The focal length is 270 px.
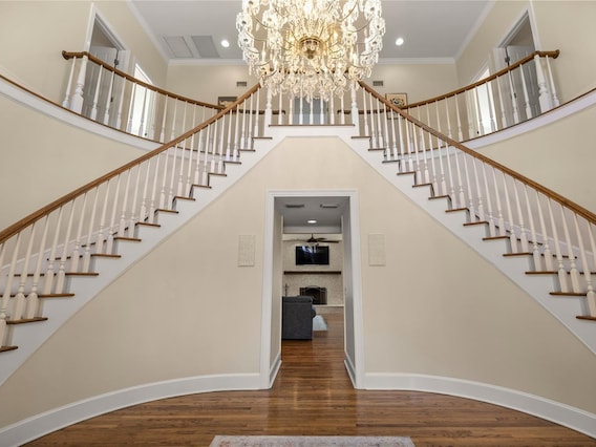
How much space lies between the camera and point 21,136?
116 inches

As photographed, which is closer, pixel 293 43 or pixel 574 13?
pixel 293 43

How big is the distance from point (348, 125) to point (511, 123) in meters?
2.65

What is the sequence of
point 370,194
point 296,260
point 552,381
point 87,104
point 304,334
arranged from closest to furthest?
point 552,381, point 370,194, point 87,104, point 304,334, point 296,260

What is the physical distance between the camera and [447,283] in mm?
2740

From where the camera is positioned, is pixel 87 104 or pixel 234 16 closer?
pixel 87 104

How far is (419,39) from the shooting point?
18.3ft

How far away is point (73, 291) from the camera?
234 cm

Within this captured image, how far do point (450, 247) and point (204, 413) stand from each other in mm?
2845

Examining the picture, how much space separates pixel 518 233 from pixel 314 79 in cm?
287

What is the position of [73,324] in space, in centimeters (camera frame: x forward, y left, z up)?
(230, 184, -84)

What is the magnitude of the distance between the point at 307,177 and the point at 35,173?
3.01 meters

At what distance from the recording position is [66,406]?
7.15ft

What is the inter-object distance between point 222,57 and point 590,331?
758 centimetres

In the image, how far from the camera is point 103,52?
4.79 meters

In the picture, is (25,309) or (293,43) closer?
(25,309)

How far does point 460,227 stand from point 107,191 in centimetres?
349

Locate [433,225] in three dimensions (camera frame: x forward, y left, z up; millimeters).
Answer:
(2908, -1534, -17)

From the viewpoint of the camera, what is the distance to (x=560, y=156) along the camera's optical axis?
115 inches

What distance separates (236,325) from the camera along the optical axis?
2909 mm

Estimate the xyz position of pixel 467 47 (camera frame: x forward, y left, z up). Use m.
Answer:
(5.53, -3.66, 3.78)

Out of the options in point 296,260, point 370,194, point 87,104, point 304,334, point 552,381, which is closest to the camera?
point 552,381

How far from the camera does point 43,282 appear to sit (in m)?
2.46
